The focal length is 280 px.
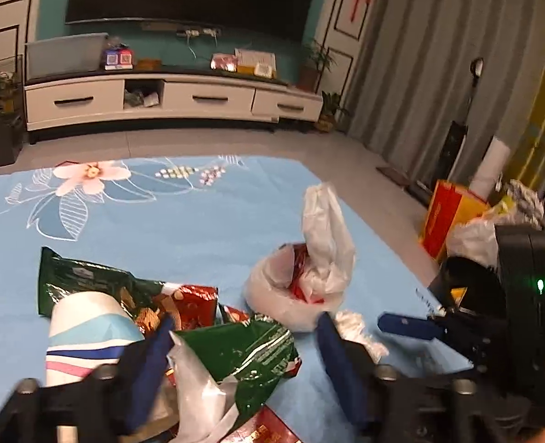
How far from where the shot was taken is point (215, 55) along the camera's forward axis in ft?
5.70

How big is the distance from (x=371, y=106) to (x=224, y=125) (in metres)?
1.41

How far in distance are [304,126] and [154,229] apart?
7.052 ft

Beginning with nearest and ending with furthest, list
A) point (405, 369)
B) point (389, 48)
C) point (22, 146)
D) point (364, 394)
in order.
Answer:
point (364, 394)
point (405, 369)
point (22, 146)
point (389, 48)

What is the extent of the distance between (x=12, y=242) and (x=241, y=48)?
2048mm

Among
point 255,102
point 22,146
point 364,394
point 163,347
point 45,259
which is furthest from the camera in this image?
point 255,102

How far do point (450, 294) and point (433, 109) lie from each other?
2121mm

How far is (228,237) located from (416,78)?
7.828ft

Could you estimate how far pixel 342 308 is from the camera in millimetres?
251

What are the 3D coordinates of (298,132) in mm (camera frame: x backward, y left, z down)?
(-2218, -220, -721)

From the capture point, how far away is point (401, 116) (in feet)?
7.01

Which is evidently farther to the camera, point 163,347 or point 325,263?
point 325,263

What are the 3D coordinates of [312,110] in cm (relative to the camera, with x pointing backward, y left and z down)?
(-209.9, -32.9, -87.7)

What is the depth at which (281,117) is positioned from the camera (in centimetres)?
199.6

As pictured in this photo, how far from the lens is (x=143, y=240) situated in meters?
0.25

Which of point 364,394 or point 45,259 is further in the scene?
point 45,259

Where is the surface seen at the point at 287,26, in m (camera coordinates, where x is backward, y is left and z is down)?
(-1.767, -0.152, -1.476)

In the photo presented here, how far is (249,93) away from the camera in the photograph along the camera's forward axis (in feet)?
5.75

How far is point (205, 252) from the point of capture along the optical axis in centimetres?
26.5

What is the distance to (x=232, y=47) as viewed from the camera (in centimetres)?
175.2

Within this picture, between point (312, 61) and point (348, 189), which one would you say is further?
point (312, 61)

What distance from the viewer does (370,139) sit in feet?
8.11

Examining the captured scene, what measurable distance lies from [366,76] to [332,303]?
8.902ft
